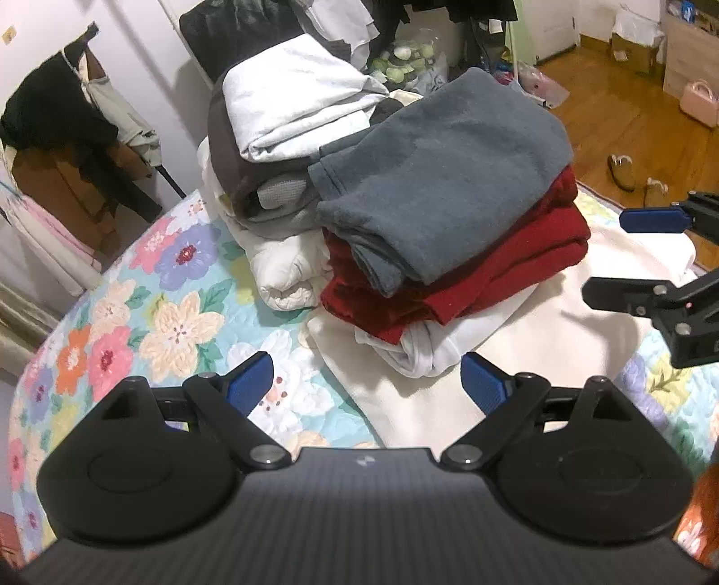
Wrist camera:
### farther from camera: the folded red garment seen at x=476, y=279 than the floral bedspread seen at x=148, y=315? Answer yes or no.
no

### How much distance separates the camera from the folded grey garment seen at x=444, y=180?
approx. 26.3 cm

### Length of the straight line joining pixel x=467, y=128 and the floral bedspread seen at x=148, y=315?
approx. 59.3 cm

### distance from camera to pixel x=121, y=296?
approx. 59.4 cm

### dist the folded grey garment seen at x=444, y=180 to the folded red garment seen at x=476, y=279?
approx. 8.5 cm

